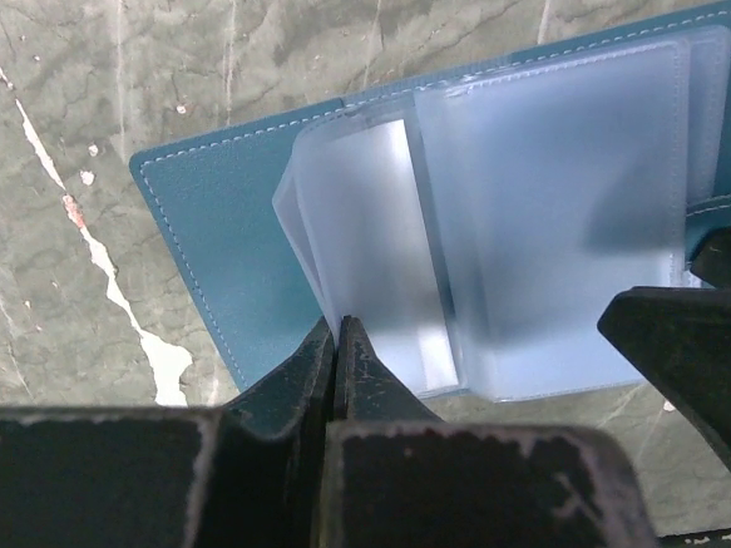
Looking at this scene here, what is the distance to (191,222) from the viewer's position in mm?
142

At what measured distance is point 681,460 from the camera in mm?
182

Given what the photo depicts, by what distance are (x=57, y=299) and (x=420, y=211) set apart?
0.12 metres

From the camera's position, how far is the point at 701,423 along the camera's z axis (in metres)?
0.10

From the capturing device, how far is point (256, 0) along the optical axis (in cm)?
11.8

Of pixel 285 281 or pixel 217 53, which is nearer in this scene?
pixel 217 53

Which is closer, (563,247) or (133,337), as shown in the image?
(563,247)

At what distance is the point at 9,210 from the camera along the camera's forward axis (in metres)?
0.14

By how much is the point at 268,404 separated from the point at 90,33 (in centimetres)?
10.7

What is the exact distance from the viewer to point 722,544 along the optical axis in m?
0.20

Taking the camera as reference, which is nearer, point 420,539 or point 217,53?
point 420,539

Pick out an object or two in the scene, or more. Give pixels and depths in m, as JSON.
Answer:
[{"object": "blue-grey card holder", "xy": [213, 228], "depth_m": 0.143}]

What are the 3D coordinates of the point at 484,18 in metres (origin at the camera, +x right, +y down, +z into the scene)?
(0.029, -0.062, 0.118)

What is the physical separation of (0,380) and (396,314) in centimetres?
14.5

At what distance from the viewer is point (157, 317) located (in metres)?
0.16

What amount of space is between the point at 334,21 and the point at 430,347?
0.314 feet

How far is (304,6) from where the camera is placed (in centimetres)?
11.8

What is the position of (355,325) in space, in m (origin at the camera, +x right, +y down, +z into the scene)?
(-0.003, 0.014, 0.134)
